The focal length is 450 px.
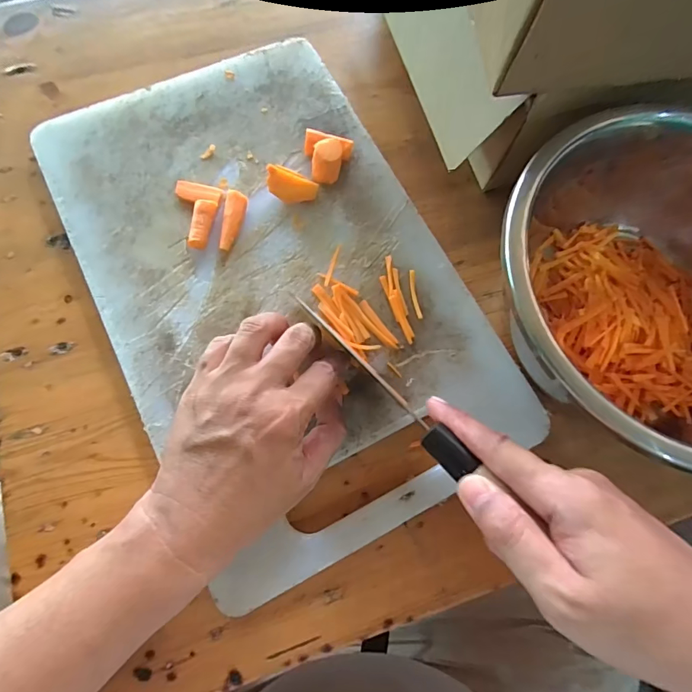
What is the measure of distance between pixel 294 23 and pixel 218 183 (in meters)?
0.20

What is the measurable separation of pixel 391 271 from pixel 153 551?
239mm

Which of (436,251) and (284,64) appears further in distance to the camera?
(284,64)

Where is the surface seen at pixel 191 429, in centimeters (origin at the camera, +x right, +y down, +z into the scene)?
(-8.6, 4.7, 25.3)

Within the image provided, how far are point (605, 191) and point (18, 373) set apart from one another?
482mm

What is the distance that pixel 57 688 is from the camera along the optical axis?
0.21 m

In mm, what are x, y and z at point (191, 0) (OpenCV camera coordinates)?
(-150, -334, 438)

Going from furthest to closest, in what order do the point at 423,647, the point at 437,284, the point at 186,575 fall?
the point at 423,647 → the point at 437,284 → the point at 186,575

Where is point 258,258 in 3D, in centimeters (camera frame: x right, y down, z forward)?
(-6.7, -6.7, 34.5)

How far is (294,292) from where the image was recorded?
0.34 m

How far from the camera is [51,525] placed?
29.1 cm

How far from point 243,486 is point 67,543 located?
142 millimetres

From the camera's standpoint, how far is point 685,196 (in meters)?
0.35

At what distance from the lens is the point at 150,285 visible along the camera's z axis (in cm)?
33.3

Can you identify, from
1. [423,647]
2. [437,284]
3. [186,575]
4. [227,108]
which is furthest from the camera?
[423,647]

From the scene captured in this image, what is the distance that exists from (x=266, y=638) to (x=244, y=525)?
97 mm

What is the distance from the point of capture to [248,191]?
36.2 centimetres

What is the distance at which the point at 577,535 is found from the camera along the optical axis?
0.20 meters

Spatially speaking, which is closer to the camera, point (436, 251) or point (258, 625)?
point (258, 625)

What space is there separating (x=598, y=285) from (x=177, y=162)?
33.6cm

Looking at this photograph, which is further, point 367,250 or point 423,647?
point 423,647

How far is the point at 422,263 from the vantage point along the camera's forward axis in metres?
0.35

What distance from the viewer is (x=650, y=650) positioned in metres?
0.17
